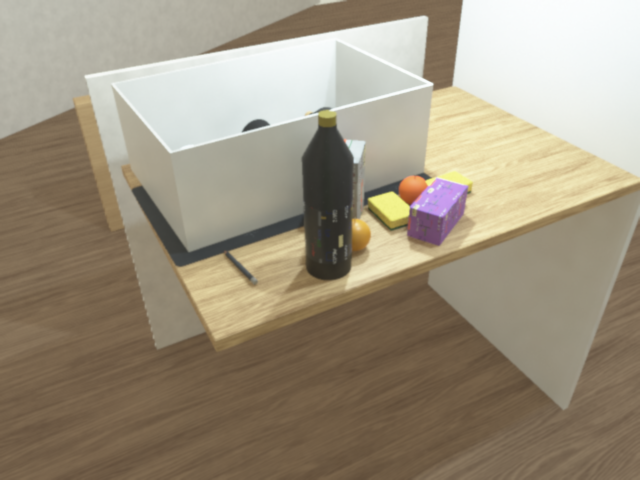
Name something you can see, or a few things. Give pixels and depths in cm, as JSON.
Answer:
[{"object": "sponge", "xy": [389, 210], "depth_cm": 120.4}, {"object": "box", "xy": [437, 211], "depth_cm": 112.0}]

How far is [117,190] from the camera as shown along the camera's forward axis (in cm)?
167.9

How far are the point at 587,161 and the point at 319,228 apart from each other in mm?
805

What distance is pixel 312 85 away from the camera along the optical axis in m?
1.568

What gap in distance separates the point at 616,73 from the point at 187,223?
1031 mm

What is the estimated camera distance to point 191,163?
1045mm

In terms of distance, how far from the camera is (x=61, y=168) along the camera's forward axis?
10.440 ft

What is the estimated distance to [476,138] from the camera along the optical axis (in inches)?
60.27

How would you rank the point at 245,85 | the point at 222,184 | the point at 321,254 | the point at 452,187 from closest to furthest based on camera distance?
the point at 321,254
the point at 222,184
the point at 452,187
the point at 245,85

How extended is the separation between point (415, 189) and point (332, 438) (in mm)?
907

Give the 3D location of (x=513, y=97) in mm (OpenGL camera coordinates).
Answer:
(551, 406, -1630)

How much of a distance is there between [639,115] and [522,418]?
0.988 metres

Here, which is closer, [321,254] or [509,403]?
[321,254]

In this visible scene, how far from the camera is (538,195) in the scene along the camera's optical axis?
1.294 meters

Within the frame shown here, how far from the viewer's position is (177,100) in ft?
4.553

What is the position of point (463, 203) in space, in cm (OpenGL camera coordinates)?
(30.2, 7.7, -120.6)

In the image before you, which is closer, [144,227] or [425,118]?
[425,118]

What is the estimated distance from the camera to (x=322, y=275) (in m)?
1.059
